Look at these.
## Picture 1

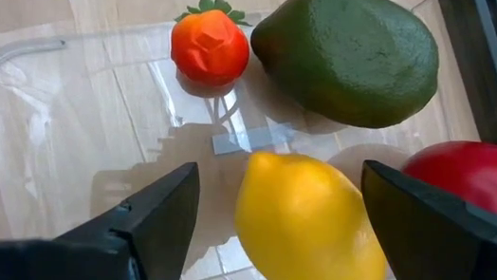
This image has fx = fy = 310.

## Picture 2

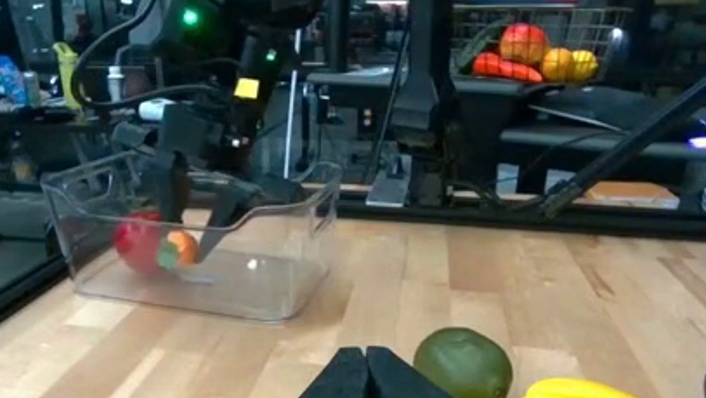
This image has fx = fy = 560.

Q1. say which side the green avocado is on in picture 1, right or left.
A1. right

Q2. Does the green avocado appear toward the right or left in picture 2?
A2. right

